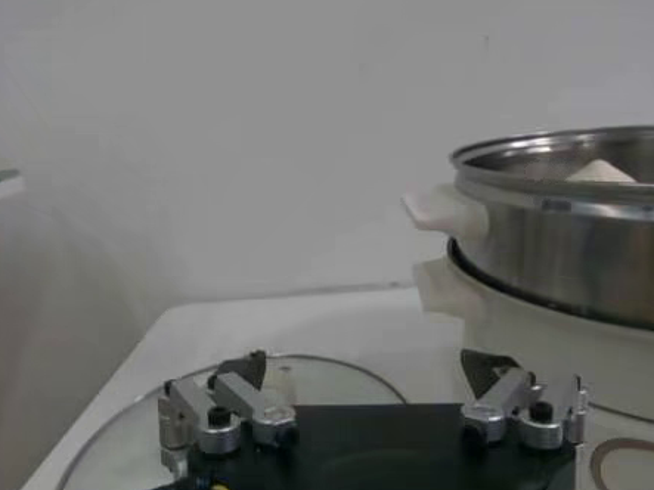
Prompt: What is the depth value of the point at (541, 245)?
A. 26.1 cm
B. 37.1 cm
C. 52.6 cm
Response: A

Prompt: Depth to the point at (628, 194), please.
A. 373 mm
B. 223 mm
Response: B

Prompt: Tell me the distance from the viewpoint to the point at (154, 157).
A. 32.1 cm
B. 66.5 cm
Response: B

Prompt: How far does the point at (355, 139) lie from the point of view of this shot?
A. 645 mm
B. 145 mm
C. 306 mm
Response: A

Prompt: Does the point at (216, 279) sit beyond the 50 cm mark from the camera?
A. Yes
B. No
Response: A

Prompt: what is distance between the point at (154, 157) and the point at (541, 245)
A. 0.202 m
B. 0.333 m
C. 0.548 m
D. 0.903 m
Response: C

